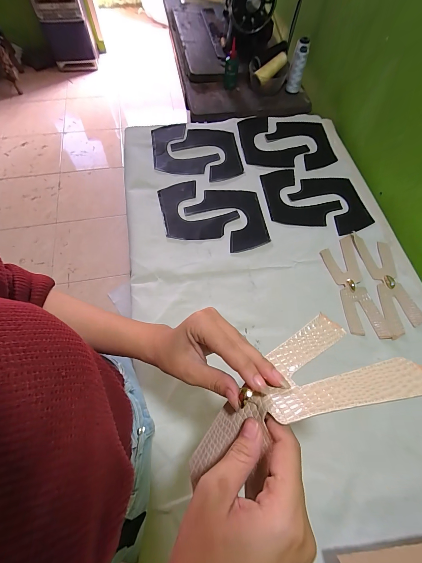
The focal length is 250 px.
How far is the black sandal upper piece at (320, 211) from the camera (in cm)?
63.5
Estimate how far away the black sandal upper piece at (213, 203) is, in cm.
60.9
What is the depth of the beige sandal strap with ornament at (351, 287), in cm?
53.8
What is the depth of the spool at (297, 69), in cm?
79.4
